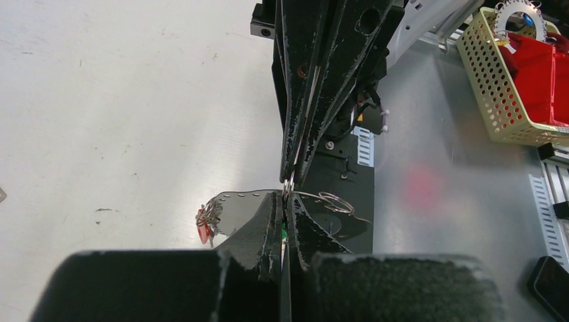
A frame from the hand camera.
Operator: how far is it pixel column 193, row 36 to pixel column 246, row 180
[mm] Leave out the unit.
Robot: 277
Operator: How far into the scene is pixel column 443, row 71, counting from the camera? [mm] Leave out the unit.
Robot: 640
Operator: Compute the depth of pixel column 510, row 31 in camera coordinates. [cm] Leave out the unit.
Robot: 64.6
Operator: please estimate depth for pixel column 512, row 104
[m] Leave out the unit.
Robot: 0.538
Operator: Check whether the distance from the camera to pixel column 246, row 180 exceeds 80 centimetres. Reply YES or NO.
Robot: NO
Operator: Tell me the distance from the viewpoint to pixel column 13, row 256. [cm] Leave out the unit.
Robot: 31.3
